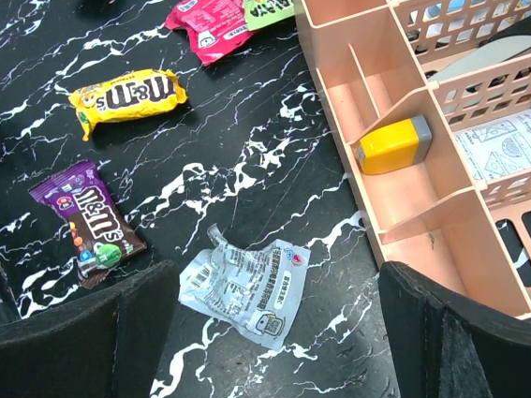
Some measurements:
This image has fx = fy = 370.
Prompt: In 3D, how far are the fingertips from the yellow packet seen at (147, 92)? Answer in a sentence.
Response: Measured at the fingertips, my distance to the yellow packet seen at (147, 92) is 11.8 in.

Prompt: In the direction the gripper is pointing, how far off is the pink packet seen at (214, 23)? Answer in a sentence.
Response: Along the tool axis, the pink packet seen at (214, 23) sits beyond the tool tip by 13.3 in.

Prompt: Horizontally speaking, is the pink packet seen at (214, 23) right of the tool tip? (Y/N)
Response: N.

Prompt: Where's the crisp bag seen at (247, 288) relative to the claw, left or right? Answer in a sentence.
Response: To grasp the crisp bag seen at (247, 288), the jaws have to slide left.

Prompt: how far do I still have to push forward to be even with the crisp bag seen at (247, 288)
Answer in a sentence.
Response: The fingertips would draw level with the crisp bag seen at (247, 288) after a forward move of 2.5 in.

